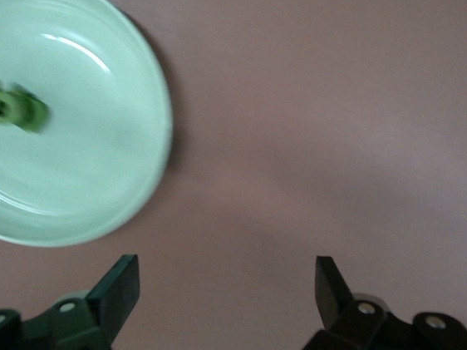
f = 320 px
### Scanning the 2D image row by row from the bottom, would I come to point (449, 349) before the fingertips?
Yes

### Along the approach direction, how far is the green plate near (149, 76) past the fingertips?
8.3 cm

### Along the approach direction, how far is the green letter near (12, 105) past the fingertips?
7.5 cm

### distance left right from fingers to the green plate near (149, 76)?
Left: 6.2 cm

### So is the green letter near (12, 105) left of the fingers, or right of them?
Left

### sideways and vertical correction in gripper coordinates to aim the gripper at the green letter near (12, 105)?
Left: 16.0 cm; up: 9.1 cm

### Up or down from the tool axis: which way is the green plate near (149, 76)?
Up

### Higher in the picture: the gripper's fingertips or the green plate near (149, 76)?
The green plate near (149, 76)

